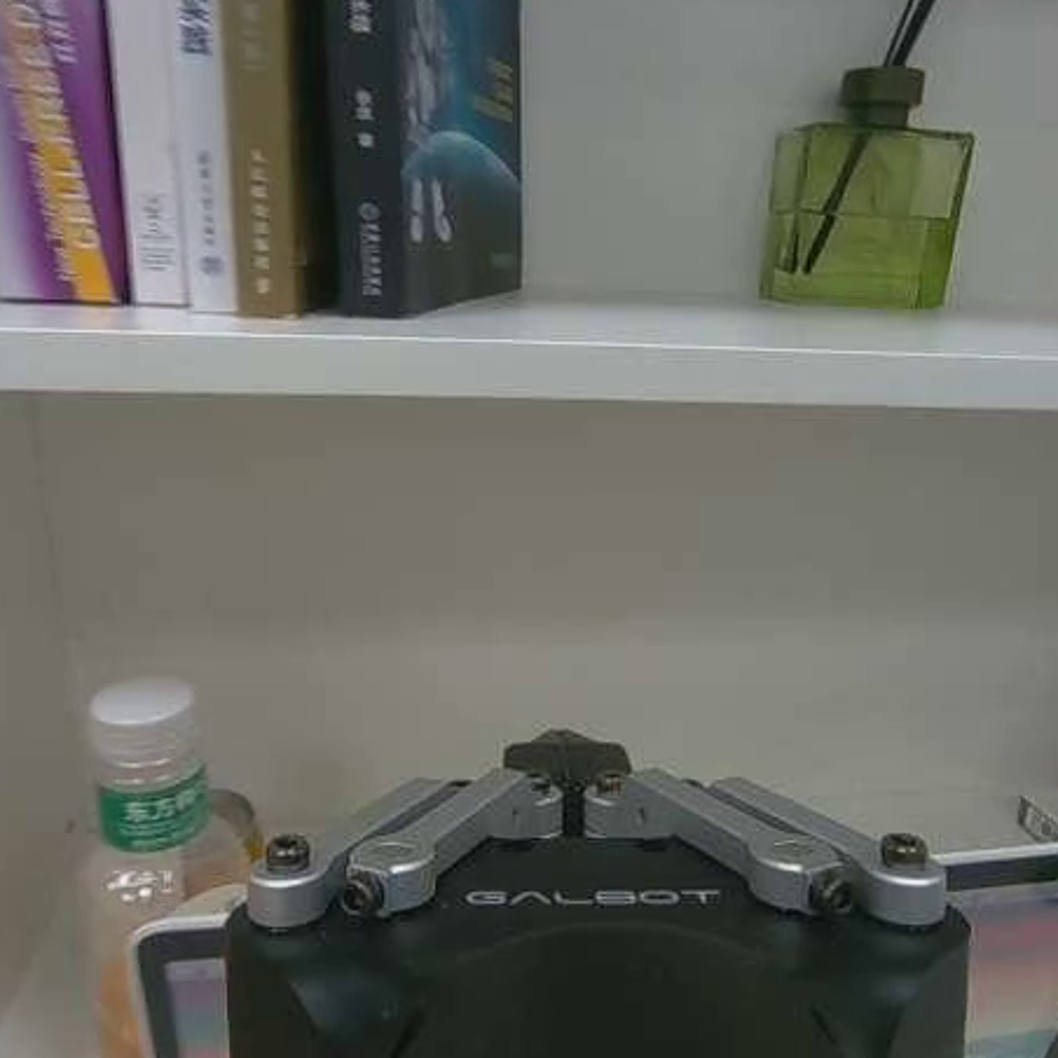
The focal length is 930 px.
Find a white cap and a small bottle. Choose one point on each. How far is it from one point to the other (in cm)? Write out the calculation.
White cap: at (141, 719), depth ~ 32.4 cm
Small bottle: at (869, 193), depth ~ 45.9 cm
Gap across the image ~ 38.9 cm
Depth gap = 45.9 - 32.4 = 13.5 cm
Straight-line distance = sqrt(gap across the image**2 + depth gap**2) = sqrt(38.9**2 + 13.5**2) = 41.2 cm
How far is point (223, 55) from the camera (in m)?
0.273
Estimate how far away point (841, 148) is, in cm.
44.9
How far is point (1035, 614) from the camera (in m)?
0.605
